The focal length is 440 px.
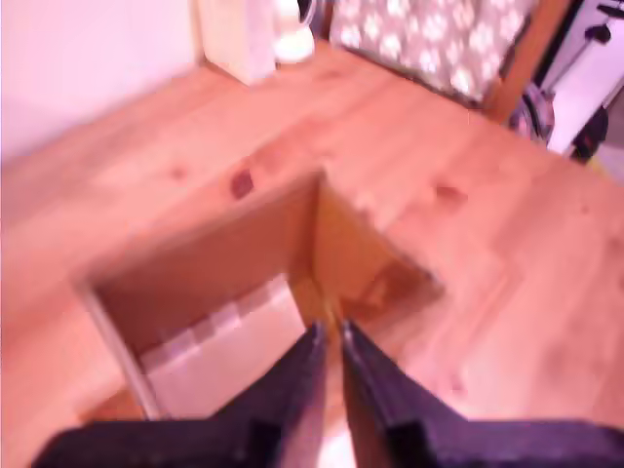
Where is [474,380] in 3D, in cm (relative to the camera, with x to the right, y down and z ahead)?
(13.3, 12.0, 37.0)

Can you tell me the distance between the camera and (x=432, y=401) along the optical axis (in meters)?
0.08

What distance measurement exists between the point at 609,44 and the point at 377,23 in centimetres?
117.2

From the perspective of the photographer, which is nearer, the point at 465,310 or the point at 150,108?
the point at 465,310

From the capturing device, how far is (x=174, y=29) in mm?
560

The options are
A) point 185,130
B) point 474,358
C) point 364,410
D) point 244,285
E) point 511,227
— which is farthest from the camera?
point 185,130

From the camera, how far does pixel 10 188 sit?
0.47m

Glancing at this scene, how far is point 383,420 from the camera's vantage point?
76mm

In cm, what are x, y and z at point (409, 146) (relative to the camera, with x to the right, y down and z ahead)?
(11.7, -11.3, 54.6)

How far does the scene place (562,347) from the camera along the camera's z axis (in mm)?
393

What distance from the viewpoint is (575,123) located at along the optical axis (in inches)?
44.89

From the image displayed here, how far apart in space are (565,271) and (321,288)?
10.11 inches

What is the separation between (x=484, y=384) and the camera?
0.37 meters

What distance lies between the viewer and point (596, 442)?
2.11 inches

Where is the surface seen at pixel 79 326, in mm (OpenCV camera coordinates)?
(-203, 76, 382)

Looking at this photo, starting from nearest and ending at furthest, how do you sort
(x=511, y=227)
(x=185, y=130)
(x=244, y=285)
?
1. (x=244, y=285)
2. (x=511, y=227)
3. (x=185, y=130)

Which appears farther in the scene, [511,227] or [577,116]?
[577,116]

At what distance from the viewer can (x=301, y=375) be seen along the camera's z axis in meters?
0.09

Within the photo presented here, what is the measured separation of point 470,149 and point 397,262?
1.188 ft

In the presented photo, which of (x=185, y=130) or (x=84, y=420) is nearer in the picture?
(x=84, y=420)

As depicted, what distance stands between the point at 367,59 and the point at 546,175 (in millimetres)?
310

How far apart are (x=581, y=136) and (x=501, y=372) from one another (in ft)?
3.85

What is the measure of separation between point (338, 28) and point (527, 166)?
35.3 cm
